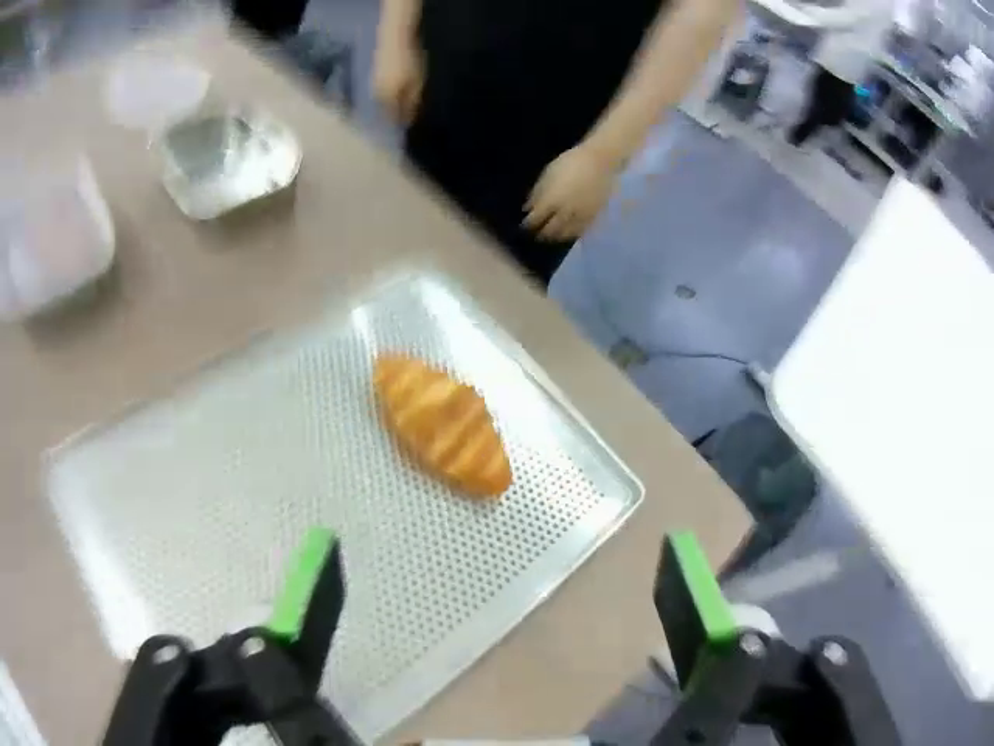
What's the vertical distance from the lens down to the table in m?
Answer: 0.412m.
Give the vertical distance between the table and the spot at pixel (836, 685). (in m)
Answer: 0.339m.
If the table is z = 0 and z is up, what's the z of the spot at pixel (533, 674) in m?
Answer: 0.000m.
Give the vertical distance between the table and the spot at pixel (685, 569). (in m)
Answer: 0.308m.
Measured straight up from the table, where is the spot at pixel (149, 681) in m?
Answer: 0.310m.
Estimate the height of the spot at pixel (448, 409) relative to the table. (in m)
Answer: 0.052m.
